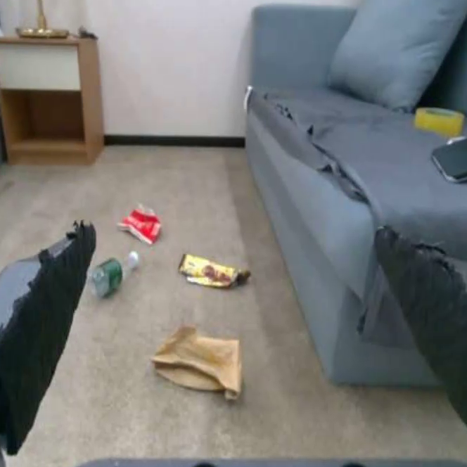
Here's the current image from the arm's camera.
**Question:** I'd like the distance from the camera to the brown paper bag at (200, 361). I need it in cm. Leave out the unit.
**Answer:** 67.9

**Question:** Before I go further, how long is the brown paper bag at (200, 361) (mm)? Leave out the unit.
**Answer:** 176

